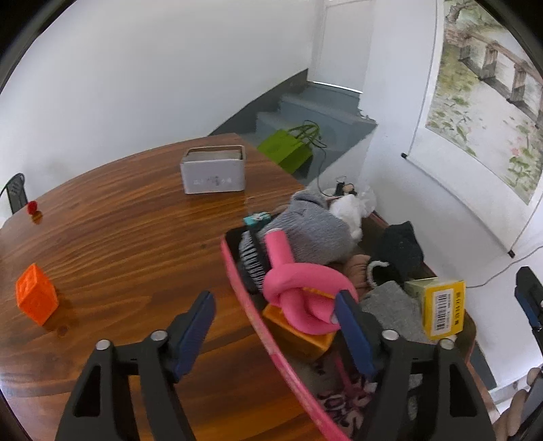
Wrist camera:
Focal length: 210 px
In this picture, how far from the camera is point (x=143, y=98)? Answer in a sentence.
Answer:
From the lens, point (x=143, y=98) is about 108.9 centimetres away.
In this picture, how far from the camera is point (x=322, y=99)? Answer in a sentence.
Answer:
From the lens, point (x=322, y=99) is about 143.6 centimetres away.
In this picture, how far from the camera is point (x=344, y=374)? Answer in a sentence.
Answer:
From the lens, point (x=344, y=374) is about 12.1 centimetres away.
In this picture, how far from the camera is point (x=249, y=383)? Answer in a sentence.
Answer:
From the lens, point (x=249, y=383) is about 14.8 centimetres away.
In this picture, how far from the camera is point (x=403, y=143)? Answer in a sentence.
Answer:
From the lens, point (x=403, y=143) is about 90.6 centimetres away.
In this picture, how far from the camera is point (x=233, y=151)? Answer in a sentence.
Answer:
From the lens, point (x=233, y=151) is about 34.1 centimetres away.
